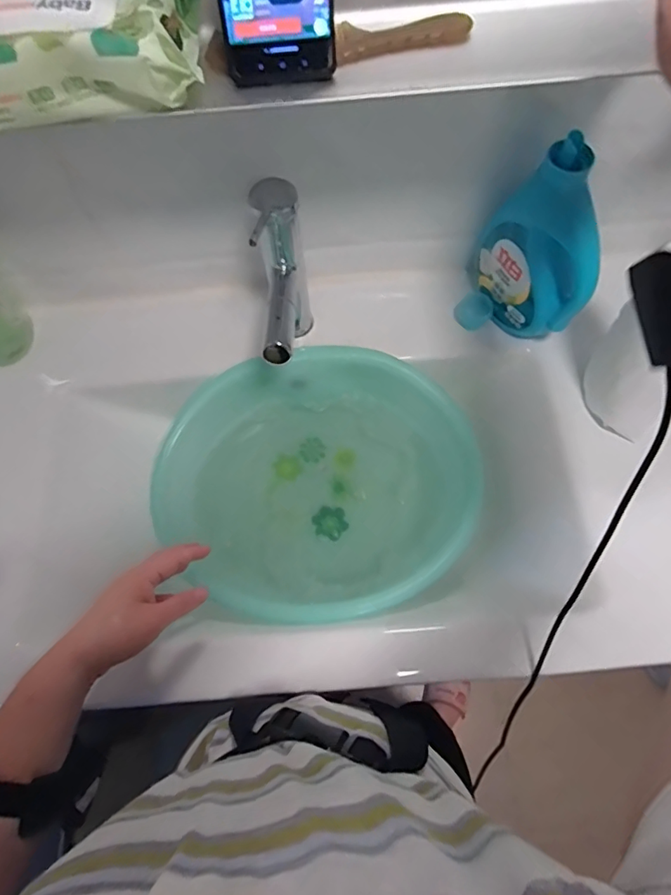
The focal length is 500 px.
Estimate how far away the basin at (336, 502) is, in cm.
64.2
